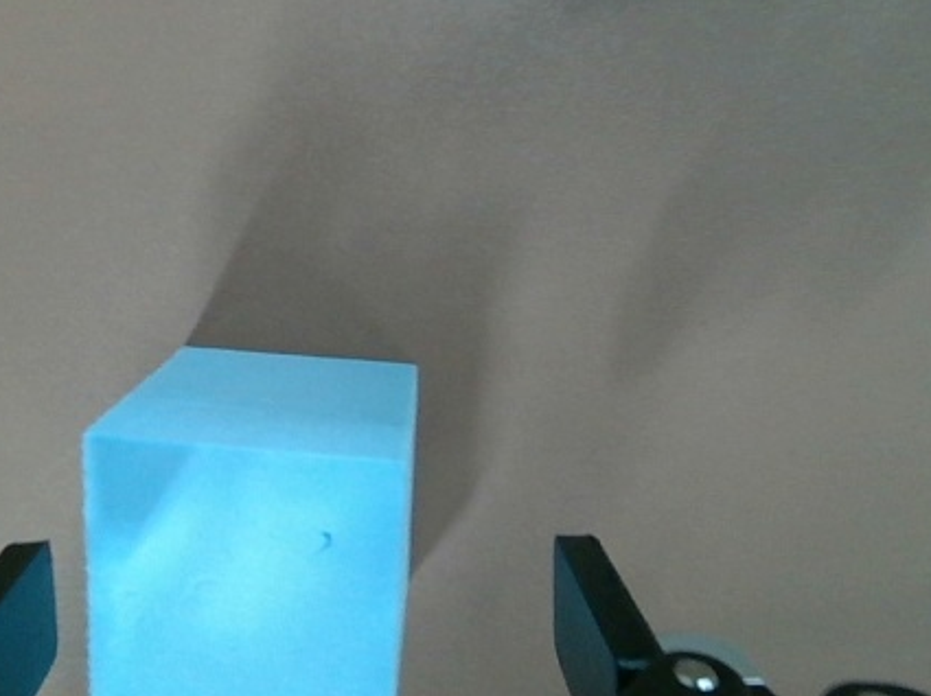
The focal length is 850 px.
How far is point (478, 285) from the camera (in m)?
0.207
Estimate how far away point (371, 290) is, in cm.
21.0
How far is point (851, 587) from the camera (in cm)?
20.6
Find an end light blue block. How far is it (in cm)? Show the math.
Position in the image: (250, 476)
Endpoints: (85, 530), (409, 555)
Size in pixels = √((409 - 85)² + (555 - 530)²) = 325 px
True size ≈ 5.9 cm
Distance = focal length × true size / size in pixels = 850 × 5.9 / 325 = 15.4 cm
